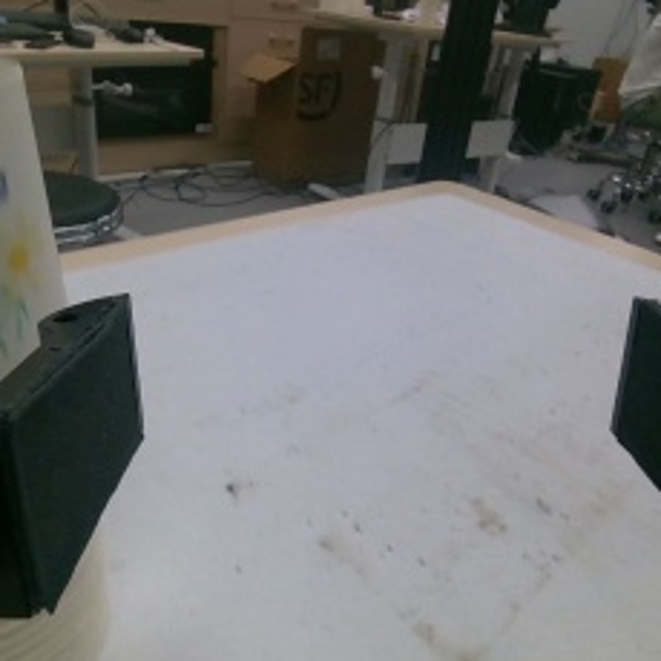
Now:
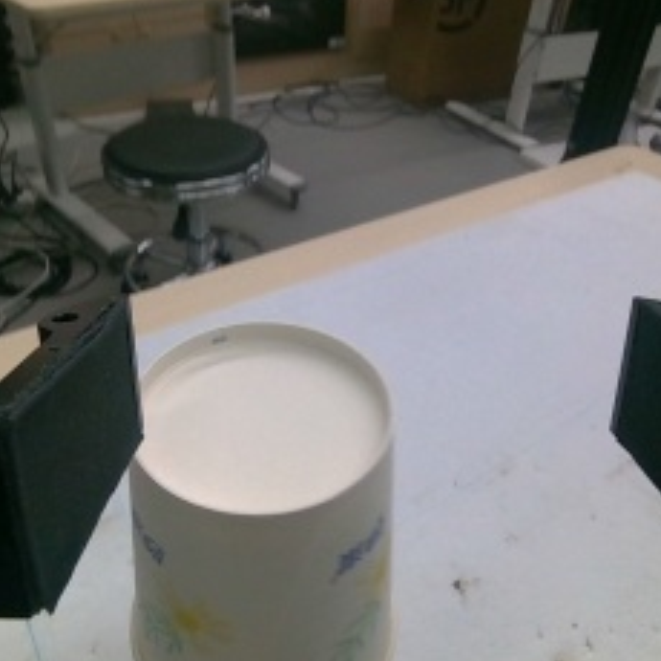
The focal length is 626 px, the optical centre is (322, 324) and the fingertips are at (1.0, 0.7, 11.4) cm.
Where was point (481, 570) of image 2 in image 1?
[257, 475]
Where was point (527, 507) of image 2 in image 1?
[311, 425]
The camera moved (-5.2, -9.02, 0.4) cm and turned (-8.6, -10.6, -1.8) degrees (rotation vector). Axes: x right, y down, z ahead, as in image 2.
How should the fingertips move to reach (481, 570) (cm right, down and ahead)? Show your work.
Same point in image 1: (257, 475)
Lens distortion: small
Corrected for the turn = (257, 475) rotated by (8.6, 10.6, 1.8) degrees = (370, 378)
Disparity in y = 378 - 570 = -192 px
Pixels from centre = 378 - 324 = 54 px
Depth = (focal length * move down - pixels from centre * move ahead) / disparity = (626 * (-9.02) - 54 * 0.4) / (-192) = (-5646.52 - 21.6) / (-192) = -5668.12 / (-192) = 29.5 cm
Right of the camera = (x - centre x) * depth / focal length = (481 - 322) * 29.5 / 626 = 7.5 cm
Down from the camera = (y - centre y) * depth / focal length = (570 - 324) * 29.5 / 626 = 11.6 cm
Offset = (right, down, depth) - fingertips = (7.5, 11.6, 29.5) - (1.0, 0.7, 11.4) = (6.5, 10.9, 18.1) cm
Would closing now pinch that exact spot? no
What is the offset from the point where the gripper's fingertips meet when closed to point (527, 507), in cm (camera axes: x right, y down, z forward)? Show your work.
Same point in image 1: (311, 425)
Lens distortion: small
Corrected for the turn = (311, 425) rotated by (8.6, 10.6, 1.8) degrees = (426, 332)
Disparity in y = 332 - 507 = -175 px
Pixels from centre = 332 - 324 = 8 px
Depth = (focal length * move down - pixels from centre * move ahead) / disparity = (626 * (-9.02) - 8 * 0.4) / (-175) = (-5646.52 - 3.2) / (-175) = -5649.72 / (-175) = 32.3 cm
Right of the camera = (x - centre x) * depth / focal length = (527 - 322) * 32.3 / 626 = 10.6 cm
Down from the camera = (y - centre y) * depth / focal length = (507 - 324) * 32.3 / 626 = 9.4 cm
Offset = (right, down, depth) - fingertips = (10.6, 9.4, 32.3) - (1.0, 0.7, 11.4) = (9.6, 8.7, 20.9) cm
Would closing now pinch that exact spot? no
